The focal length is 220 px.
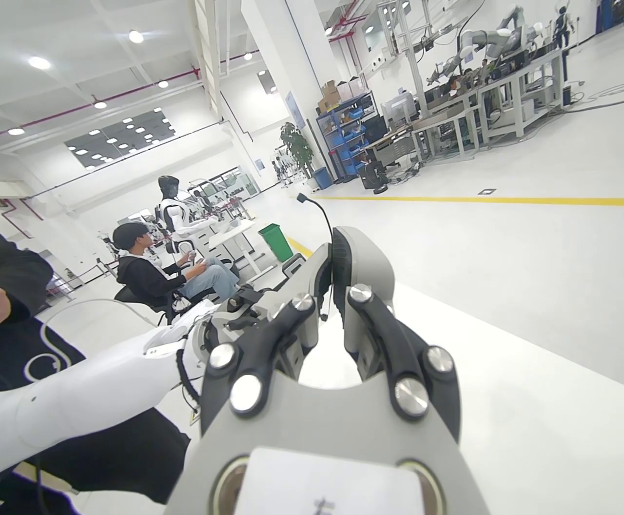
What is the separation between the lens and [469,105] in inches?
125.25

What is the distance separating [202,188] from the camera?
553.7 centimetres

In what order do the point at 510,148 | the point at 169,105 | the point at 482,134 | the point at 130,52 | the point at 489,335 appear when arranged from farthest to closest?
1. the point at 169,105
2. the point at 130,52
3. the point at 482,134
4. the point at 510,148
5. the point at 489,335

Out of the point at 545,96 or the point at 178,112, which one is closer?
the point at 545,96

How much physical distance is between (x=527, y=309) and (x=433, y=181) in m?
2.327

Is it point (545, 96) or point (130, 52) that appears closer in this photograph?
point (545, 96)

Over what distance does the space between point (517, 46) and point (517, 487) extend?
14.001 feet

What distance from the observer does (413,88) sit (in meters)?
4.134

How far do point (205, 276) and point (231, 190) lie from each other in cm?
451.4

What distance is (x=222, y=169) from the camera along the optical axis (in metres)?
5.862

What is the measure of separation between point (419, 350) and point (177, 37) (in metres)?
6.574

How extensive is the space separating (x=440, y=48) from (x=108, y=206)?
7.405 m

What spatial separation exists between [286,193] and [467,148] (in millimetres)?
4242

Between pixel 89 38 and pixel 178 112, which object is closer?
pixel 89 38

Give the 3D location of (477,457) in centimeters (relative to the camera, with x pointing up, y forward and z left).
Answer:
(-27.0, 27.1, -18.3)

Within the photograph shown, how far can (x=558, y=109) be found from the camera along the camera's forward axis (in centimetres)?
307.9

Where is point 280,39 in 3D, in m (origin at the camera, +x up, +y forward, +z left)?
(3.602, 3.884, 0.906)

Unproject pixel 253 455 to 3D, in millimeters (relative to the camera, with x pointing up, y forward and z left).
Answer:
(-47, 48, 17)

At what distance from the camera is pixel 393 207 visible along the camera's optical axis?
2.855 metres

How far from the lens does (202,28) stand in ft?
13.149

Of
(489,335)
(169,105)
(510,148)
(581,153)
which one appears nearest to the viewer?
(489,335)

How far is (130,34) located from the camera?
372.0 cm

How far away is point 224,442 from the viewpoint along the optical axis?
5.2cm
